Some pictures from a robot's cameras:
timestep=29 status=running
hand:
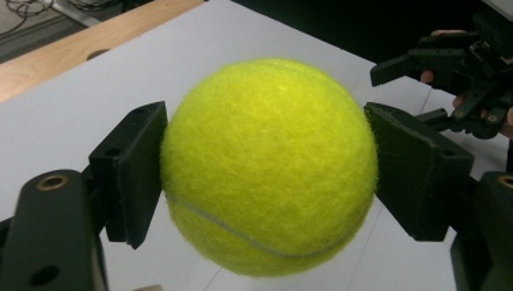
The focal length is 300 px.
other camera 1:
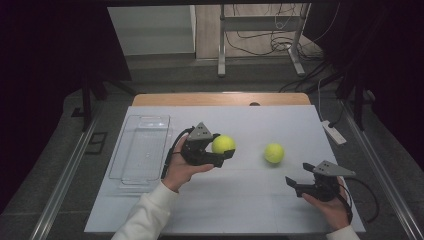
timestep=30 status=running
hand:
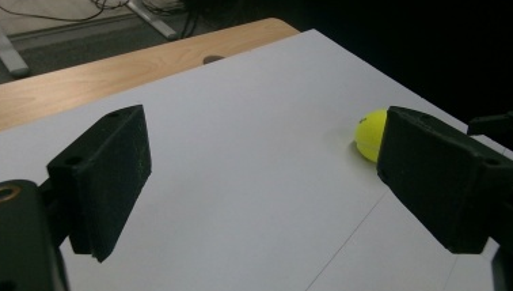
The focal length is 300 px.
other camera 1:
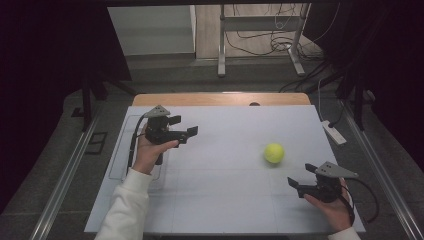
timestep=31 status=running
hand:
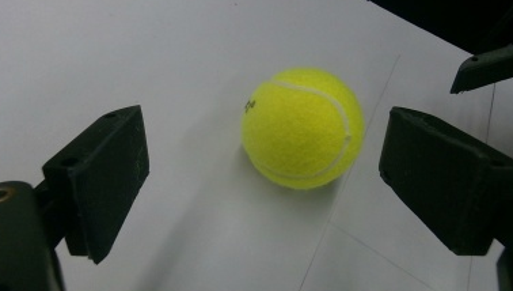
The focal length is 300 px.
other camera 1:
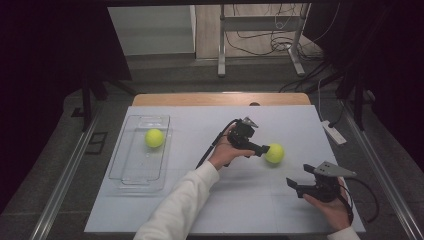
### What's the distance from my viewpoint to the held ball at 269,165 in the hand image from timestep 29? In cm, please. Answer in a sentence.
The held ball at 269,165 in the hand image from timestep 29 appears at a camera distance of 5.9 centimeters.

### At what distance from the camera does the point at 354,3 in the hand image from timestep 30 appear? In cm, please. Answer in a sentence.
From the lens, the point at 354,3 in the hand image from timestep 30 is about 107.4 centimeters away.

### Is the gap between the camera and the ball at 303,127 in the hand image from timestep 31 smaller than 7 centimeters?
no

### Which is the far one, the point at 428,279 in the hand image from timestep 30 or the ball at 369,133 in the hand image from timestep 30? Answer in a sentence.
As for the point at 428,279 in the hand image from timestep 30 and the ball at 369,133 in the hand image from timestep 30, the farther away is the ball at 369,133 in the hand image from timestep 30.

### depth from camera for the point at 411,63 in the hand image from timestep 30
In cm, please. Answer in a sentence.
The point at 411,63 in the hand image from timestep 30 sits 93.7 centimeters from the camera.

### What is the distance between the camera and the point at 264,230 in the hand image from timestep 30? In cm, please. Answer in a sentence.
The camera is separated from the point at 264,230 in the hand image from timestep 30 by 27.7 centimeters.

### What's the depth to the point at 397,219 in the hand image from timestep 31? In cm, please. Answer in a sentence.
The distance from the camera to the point at 397,219 in the hand image from timestep 31 comes out to 19.5 centimeters.

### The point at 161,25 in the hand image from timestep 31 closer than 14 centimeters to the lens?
no

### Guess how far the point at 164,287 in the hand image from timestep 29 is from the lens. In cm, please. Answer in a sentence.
From where the picture was taken, the point at 164,287 in the hand image from timestep 29 is about 21.6 centimeters away.

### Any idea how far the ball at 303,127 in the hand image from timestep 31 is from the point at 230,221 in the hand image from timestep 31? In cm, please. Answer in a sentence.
The Euclidean distance from the ball at 303,127 in the hand image from timestep 31 to the point at 230,221 in the hand image from timestep 31 measures 6.9 centimeters.

